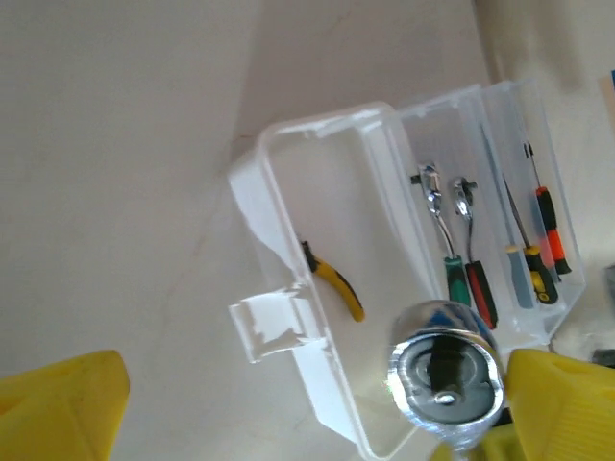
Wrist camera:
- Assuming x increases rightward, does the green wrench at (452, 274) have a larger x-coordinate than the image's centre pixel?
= yes
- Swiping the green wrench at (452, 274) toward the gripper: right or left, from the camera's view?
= left
